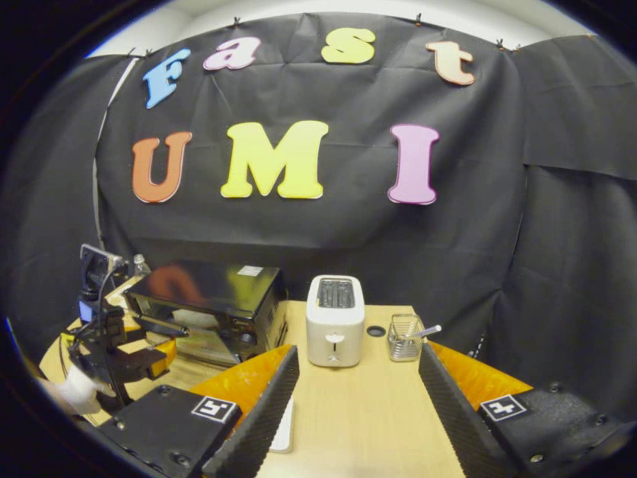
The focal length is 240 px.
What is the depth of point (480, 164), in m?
0.697
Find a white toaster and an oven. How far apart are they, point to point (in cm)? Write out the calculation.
White toaster: pixel (334, 320), depth ≈ 44.8 cm
Oven: pixel (206, 305), depth ≈ 38.0 cm
Offset across the image ≈ 23.5 cm
Depth offset = 44.8 - 38.0 = 6.8 cm
Straight-line distance = sqrt(offset across the image^2 + depth offset^2) = sqrt(23.5^2 + 6.8^2) = 24.5 cm
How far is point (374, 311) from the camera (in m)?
0.745
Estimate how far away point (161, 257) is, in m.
0.752
